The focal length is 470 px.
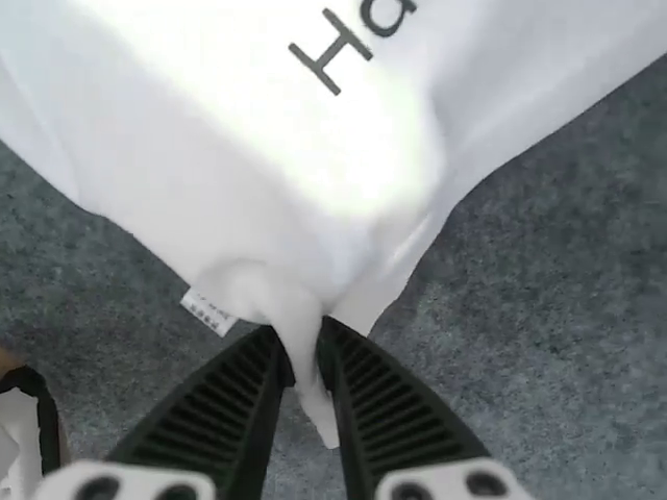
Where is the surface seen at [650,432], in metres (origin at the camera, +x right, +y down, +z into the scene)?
(0.144, 0.086, 0.220)

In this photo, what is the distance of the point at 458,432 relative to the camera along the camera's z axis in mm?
87

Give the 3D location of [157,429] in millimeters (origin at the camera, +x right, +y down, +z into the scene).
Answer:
(-33, 32, 85)

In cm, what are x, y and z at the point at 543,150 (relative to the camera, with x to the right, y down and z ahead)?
(6.8, -3.4, 16.1)

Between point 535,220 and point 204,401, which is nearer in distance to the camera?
point 204,401

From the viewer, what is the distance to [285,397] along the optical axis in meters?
0.196

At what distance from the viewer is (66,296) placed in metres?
0.170

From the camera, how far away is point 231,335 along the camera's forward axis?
7.16 inches

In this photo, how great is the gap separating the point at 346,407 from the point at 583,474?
0.191m

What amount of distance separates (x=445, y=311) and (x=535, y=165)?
0.209 ft

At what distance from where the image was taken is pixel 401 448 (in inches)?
3.32

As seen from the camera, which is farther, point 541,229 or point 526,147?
point 541,229

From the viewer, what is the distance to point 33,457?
0.177 m

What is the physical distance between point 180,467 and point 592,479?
0.742 feet

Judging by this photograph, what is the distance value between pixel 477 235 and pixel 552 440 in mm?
114

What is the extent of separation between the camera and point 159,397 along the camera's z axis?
191 mm

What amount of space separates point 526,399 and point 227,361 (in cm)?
15.1

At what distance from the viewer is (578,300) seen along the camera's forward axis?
18.7 cm

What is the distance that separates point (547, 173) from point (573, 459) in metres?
0.145

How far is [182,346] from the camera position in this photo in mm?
182

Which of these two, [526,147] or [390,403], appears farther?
[526,147]

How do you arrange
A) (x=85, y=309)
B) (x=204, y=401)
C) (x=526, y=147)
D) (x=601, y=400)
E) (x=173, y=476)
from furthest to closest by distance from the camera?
(x=601, y=400) > (x=85, y=309) > (x=526, y=147) > (x=204, y=401) > (x=173, y=476)

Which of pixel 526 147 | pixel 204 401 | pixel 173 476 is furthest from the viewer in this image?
pixel 526 147
